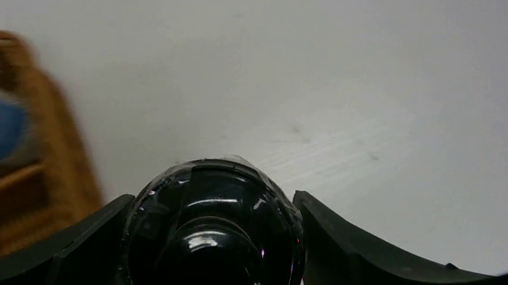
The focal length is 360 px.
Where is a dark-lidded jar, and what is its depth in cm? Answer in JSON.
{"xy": [213, 248], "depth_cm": 9.0}
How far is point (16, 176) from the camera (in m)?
0.250
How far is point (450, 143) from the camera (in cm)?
28.8
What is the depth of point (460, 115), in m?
0.293
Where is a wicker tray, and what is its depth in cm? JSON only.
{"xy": [24, 204], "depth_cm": 28.8}
